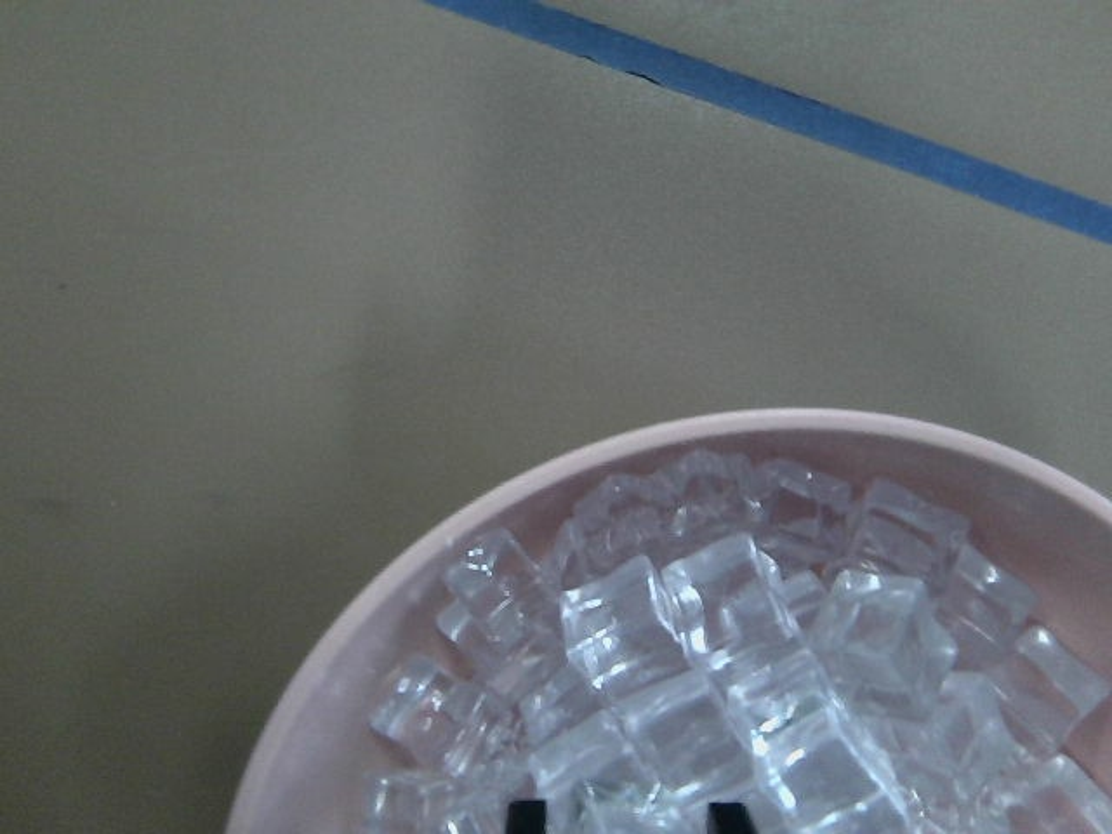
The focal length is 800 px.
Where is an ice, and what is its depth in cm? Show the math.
Pixel: (878, 638)
Edges: (811, 636), (955, 652)
Size in the image = √((955 - 811)² + (652 - 636)²) = 145 px
Real size ≈ 3.2 cm
Depth = focal length · real size / size in the image = 800 · 3.2 / 145 = 17.7 cm
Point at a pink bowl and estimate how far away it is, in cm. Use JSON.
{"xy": [1039, 522], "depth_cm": 15.7}
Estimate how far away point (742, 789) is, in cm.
17.7
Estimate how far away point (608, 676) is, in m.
0.181
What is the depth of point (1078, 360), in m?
0.233
